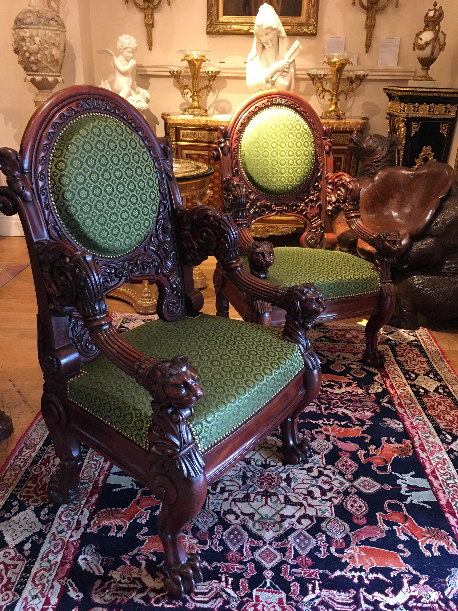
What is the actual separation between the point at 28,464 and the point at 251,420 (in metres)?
0.99

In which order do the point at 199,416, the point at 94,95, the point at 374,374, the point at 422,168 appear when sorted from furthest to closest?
the point at 422,168, the point at 374,374, the point at 94,95, the point at 199,416

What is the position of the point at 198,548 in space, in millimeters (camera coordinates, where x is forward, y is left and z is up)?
(1563, 94, -753)

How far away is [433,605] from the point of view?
1.39 meters

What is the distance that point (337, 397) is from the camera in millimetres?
2367

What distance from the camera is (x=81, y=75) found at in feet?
15.2

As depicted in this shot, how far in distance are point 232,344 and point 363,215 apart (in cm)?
222

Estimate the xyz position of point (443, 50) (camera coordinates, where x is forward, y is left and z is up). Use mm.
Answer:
(4527, -1934, 2292)

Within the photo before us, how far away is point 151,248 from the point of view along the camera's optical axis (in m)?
1.67

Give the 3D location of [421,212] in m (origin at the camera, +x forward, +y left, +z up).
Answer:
(3.24, -1.24, 0.60)

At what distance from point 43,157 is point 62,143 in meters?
0.08

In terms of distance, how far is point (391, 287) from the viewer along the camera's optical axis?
7.93 ft

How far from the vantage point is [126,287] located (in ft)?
11.1

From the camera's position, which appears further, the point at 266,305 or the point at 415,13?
the point at 415,13

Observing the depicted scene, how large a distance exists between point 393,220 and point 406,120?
1184mm

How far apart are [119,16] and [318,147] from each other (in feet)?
10.6

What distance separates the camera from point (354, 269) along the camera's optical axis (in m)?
2.36

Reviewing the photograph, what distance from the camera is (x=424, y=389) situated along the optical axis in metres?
2.45

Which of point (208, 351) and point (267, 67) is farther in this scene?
point (267, 67)

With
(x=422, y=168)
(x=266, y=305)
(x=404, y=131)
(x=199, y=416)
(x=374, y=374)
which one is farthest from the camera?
(x=404, y=131)

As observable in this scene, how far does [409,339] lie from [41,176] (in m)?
2.29

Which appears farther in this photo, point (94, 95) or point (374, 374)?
point (374, 374)

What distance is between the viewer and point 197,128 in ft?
14.2
